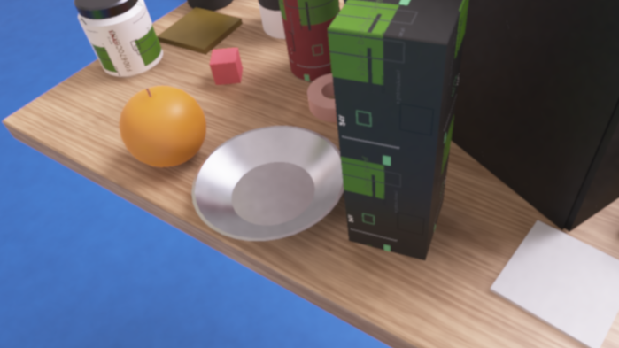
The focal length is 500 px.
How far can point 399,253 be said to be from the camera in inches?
16.49

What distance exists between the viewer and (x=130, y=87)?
2.080ft

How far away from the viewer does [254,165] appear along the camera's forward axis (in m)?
0.507

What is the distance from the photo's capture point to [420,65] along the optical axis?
278 millimetres

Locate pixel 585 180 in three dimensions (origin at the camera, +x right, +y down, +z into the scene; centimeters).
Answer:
(21.3, 0.5, 37.2)

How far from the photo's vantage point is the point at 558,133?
1.220 feet

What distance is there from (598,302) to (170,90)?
416 millimetres

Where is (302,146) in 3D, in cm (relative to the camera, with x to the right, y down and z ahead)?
(-0.7, -2.8, 50.4)

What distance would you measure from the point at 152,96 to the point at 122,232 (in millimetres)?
1261

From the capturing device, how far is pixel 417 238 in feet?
1.292

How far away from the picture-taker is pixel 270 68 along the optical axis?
0.629 metres

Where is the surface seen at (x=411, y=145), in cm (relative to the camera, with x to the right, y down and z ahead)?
(6.7, -1.9, 32.4)

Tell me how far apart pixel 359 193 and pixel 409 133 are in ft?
0.264

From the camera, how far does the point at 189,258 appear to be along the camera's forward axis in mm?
1533

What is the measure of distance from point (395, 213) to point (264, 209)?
5.42 inches

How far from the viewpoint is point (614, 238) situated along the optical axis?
40.5 centimetres

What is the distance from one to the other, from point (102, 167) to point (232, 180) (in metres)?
0.148
